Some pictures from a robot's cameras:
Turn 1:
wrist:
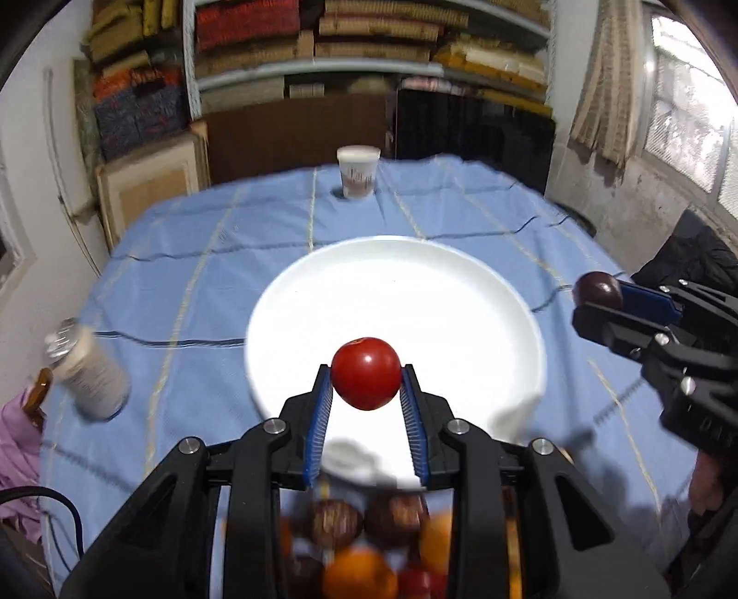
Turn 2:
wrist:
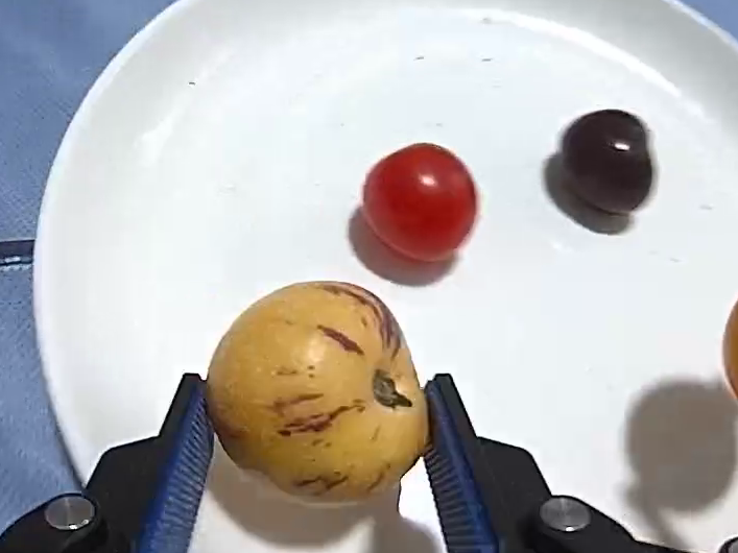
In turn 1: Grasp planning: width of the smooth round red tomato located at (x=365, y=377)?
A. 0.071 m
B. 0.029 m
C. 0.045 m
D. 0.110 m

B. 0.029 m

